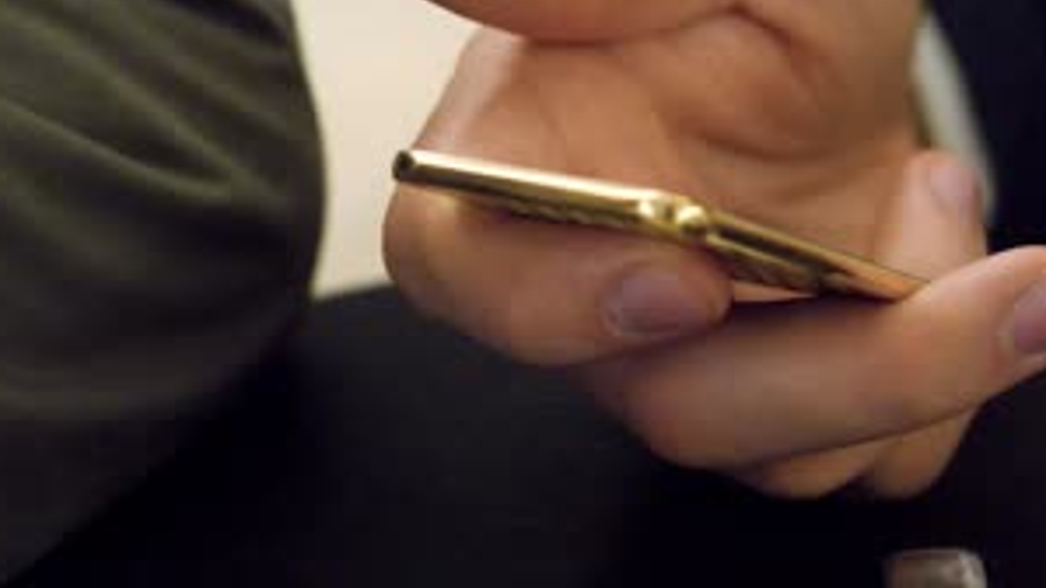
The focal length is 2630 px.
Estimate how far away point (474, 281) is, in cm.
37.4
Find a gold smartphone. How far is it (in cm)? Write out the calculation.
Pixel: (655, 218)
Endpoints: (397, 155), (914, 288)
Apparent span = sqrt((914 - 397)^2 + (288 - 155)^2) = 534 px
True span ≈ 6.8 cm
Distance = focal length * true span / apparent span = 2630 * 6.8 / 534 = 33.5 cm
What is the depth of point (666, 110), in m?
0.411
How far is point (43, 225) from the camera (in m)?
0.375
